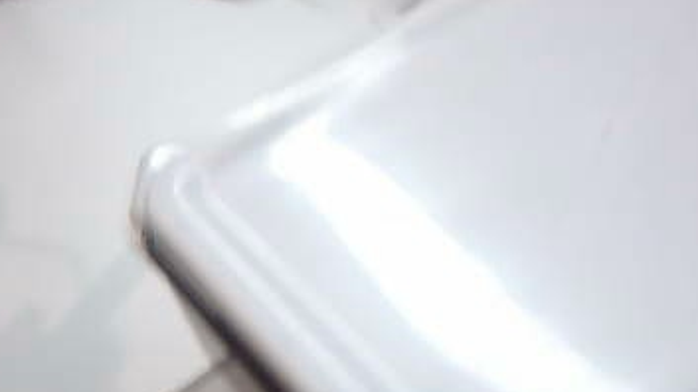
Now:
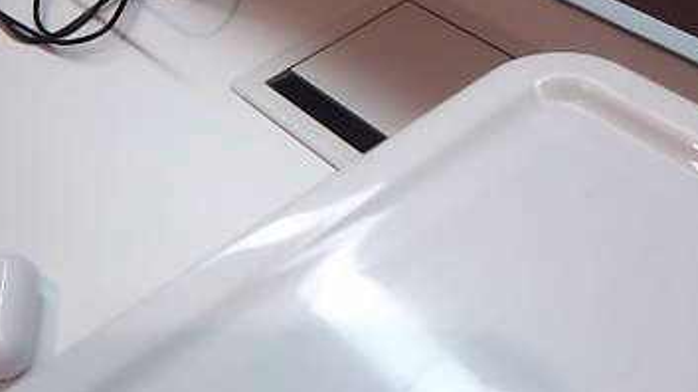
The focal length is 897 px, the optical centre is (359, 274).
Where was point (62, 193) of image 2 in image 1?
[232, 98]
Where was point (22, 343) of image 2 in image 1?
hidden
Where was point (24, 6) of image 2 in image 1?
out of view
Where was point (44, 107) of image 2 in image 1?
[213, 37]
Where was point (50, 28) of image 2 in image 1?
out of view
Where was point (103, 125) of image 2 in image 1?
[262, 48]
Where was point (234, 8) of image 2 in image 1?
out of view
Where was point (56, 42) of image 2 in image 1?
out of view
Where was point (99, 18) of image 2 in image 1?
out of view
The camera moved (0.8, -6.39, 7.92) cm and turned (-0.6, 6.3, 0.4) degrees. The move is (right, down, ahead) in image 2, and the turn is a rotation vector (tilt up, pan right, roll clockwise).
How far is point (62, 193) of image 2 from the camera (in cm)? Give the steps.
In image 1: (232, 98)
Lens distortion: small
Corrected for the turn = (232, 98) rotated by (0.6, -6.3, -0.4) degrees = (128, 85)
Disparity in y = 85 - 193 = -108 px
Pixels from centre = 85 - 274 = -189 px
Depth = (focal length * move down - pixels from centre * move ahead) / disparity = (897 * (-6.39) - (-189) * 7.92) / (-108) = (-5731.83 - (-1496.88)) / (-108) = -4234.95 / (-108) = 39.2 cm
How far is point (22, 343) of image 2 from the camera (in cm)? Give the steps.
In image 1: hidden, so can't triangulate
Estimated depth ~ 32.9 cm
